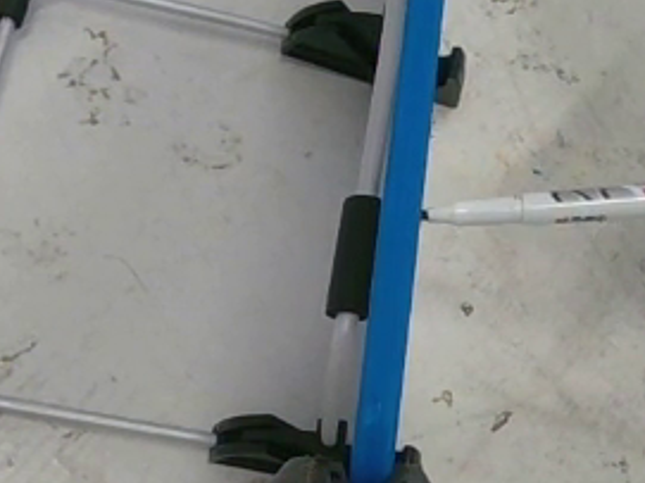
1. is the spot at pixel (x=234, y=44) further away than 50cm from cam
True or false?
false
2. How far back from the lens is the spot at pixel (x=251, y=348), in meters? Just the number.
0.361
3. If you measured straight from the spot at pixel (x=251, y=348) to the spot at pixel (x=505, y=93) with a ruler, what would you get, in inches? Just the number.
6.3
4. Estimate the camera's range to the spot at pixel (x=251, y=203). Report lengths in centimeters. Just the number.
38.1
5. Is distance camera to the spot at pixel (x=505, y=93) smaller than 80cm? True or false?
true
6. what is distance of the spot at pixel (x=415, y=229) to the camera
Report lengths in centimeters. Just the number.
14.4
